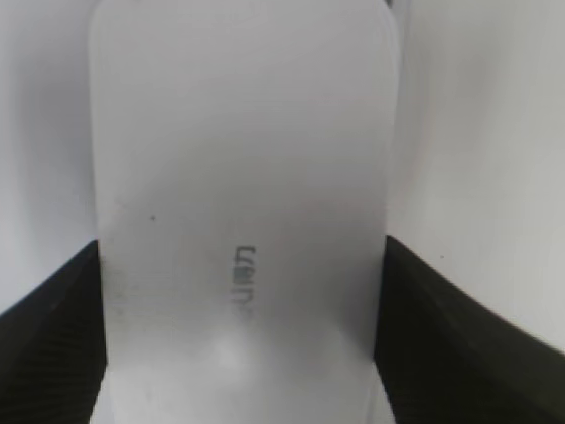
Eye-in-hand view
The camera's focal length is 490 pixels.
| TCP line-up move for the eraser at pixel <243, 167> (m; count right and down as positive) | (+0.000, -0.033) |
